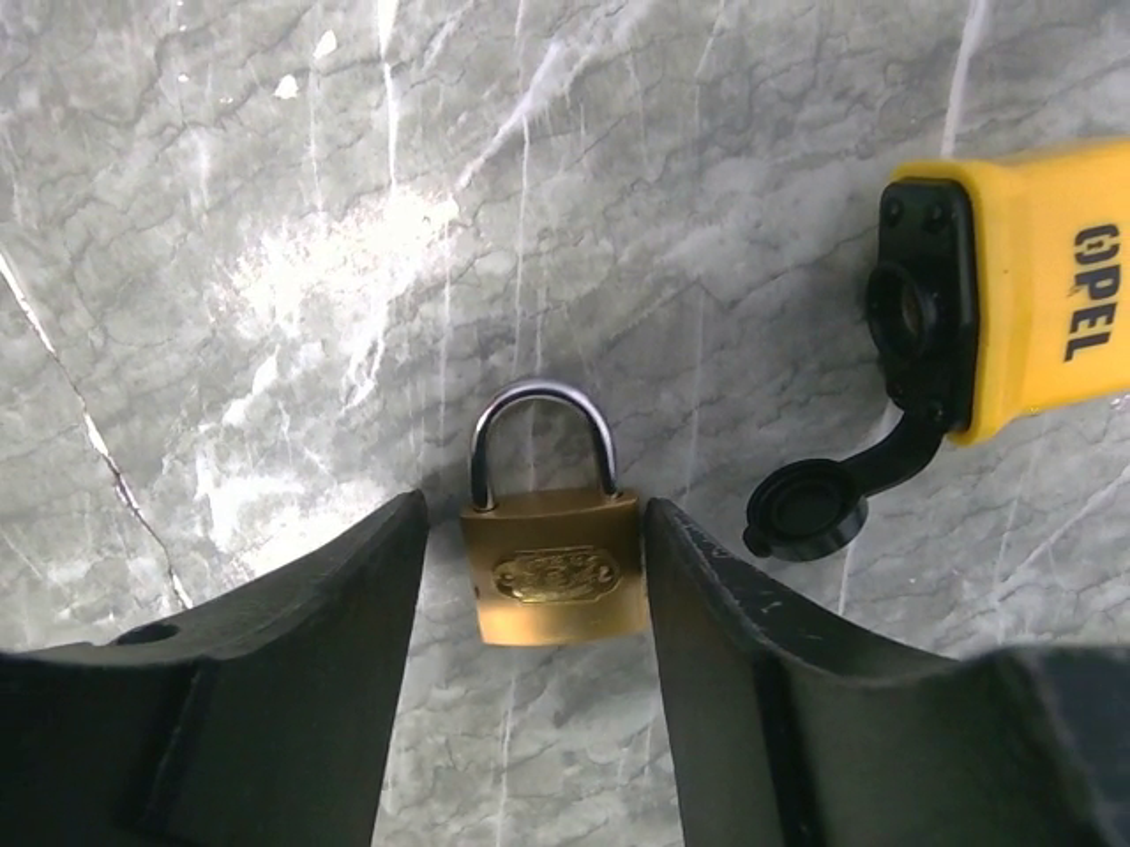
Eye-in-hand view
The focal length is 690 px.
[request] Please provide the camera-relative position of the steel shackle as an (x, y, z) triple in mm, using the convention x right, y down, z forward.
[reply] (-7, -8, 144)
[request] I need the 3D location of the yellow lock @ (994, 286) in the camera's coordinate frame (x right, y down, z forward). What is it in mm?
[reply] (68, -22, 108)
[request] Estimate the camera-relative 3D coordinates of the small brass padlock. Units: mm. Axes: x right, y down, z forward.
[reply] (-2, 26, 144)
